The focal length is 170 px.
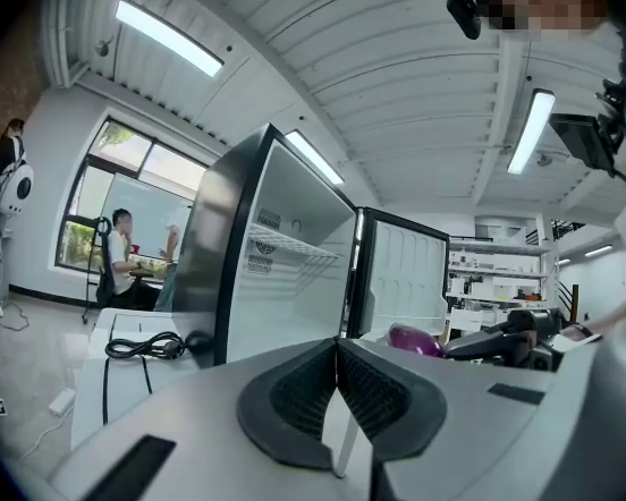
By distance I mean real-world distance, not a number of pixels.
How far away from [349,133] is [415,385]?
2633mm

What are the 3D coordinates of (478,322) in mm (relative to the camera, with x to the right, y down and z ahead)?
(1844, 816, 1328)

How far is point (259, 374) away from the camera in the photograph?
0.211 feet

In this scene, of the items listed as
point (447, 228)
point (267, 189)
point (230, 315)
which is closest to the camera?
point (230, 315)

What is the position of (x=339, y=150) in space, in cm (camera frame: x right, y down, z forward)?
(35.0, -142.2, 220.6)

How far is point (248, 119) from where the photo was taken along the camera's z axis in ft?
6.83

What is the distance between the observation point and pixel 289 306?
2.092ft

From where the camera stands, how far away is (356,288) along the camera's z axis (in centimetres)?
51.9

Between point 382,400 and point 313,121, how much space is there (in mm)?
2594

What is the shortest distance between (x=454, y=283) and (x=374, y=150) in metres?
2.42

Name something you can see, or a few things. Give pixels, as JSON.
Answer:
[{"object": "eggplant", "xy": [415, 338]}]

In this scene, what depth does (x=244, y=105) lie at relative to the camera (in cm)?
183.0

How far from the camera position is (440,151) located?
1.81 m

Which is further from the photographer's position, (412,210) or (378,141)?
(412,210)

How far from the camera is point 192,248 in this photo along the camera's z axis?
367mm

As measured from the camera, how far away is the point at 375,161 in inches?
97.70

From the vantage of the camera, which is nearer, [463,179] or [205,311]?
[205,311]

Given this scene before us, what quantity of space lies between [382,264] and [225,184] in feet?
1.66
